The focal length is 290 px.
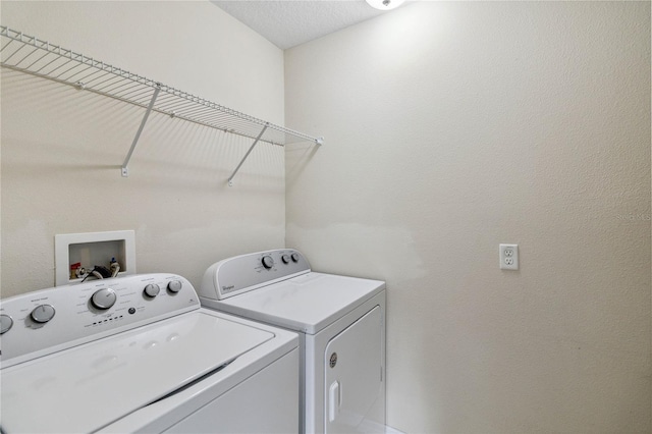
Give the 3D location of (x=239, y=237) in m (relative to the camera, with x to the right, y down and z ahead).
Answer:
(-0.54, 0.13, 1.84)

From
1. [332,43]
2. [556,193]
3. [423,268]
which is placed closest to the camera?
[556,193]

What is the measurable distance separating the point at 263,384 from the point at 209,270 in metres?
0.75

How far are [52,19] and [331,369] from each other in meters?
1.72

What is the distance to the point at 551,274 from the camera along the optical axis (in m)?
1.32

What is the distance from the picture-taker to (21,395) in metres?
0.71

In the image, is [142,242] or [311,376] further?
[142,242]

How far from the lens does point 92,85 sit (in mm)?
1187

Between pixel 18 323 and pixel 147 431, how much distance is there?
61 centimetres

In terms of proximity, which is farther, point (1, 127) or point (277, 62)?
point (277, 62)

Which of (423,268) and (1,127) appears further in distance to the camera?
(423,268)

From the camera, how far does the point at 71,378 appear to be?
780 mm

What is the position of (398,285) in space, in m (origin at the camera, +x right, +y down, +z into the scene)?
(0.43, 0.40, 1.71)

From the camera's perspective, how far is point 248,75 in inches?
74.5

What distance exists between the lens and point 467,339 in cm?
151

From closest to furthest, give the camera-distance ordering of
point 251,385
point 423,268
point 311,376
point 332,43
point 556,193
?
point 251,385, point 311,376, point 556,193, point 423,268, point 332,43

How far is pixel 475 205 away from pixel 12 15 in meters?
2.01

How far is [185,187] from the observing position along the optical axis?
5.08 ft

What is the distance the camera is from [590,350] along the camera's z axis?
1.26 m

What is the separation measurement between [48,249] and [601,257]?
86.8 inches

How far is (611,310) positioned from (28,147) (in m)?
2.36

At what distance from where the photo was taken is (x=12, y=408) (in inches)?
26.1

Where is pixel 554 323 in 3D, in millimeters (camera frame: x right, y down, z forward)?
(1035, 482, 1320)
